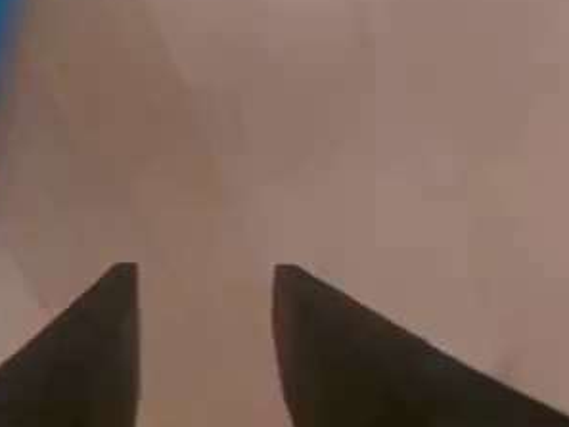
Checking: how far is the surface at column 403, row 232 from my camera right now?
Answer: 14.8 cm
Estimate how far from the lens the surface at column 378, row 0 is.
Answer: 12.4 cm
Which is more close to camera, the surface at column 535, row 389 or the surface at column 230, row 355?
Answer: the surface at column 230, row 355
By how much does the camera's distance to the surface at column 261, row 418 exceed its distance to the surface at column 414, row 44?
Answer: 3.0 cm
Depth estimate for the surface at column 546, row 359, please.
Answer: 17.6 cm
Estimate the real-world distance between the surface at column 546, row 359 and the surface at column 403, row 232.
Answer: 5.8 cm
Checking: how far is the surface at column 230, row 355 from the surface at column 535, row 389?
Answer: 8.3 cm
